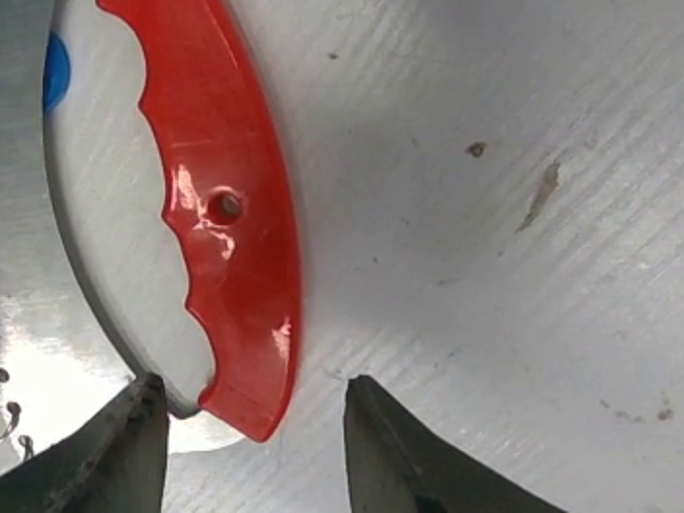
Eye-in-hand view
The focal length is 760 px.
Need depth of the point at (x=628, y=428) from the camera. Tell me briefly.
From the lens, the point at (x=628, y=428) is about 174 mm away.

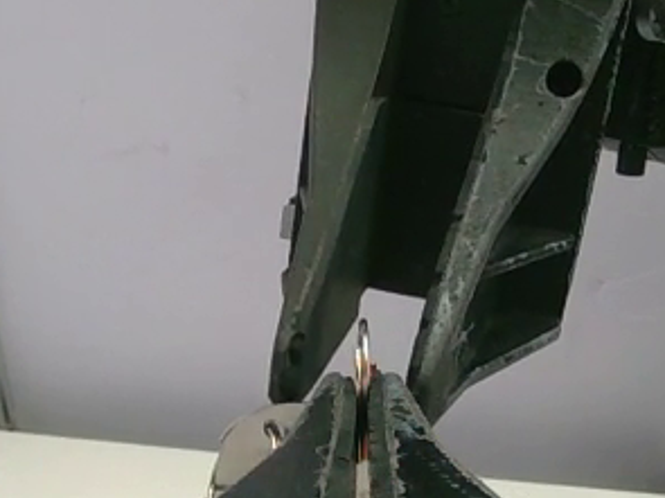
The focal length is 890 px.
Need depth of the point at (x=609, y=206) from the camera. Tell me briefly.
From the lens, the point at (x=609, y=206) is about 708 mm away.

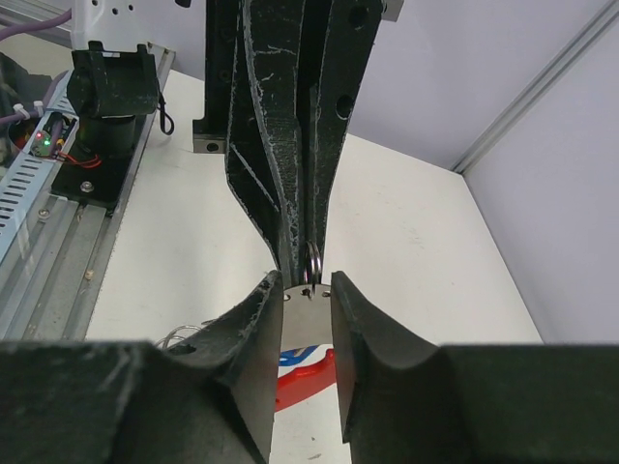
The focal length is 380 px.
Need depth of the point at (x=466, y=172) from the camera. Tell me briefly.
From the lens, the point at (x=466, y=172) is about 959 mm away.

